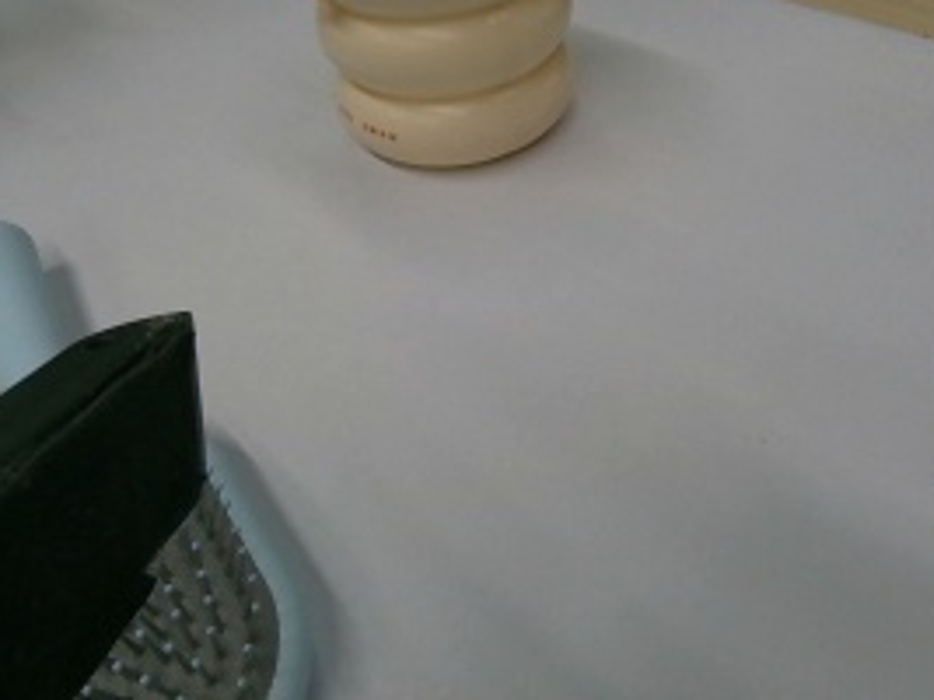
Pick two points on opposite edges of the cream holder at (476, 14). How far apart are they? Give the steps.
Real size ≈ 9.3 cm
Edge pixels: (320, 14), (568, 14)
Size in pixels = 568 − 320 = 248 px
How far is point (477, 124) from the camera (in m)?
0.29
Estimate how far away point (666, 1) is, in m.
0.40
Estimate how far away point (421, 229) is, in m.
0.29
